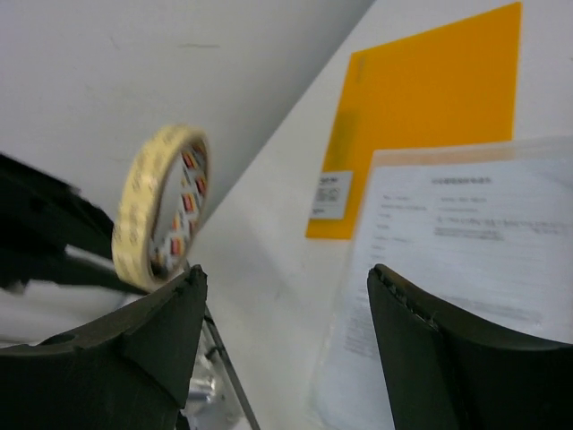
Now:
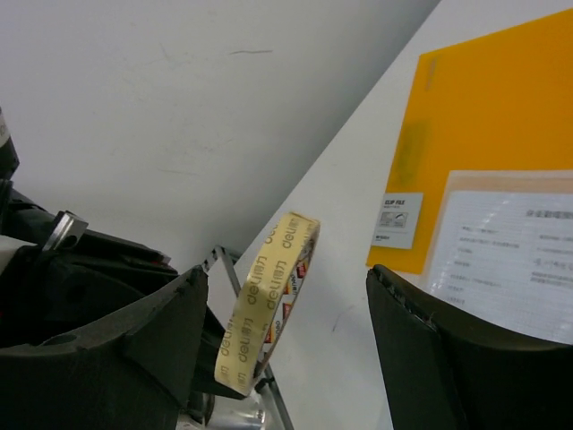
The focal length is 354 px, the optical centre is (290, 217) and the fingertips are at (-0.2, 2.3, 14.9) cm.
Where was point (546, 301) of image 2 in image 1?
[446, 250]
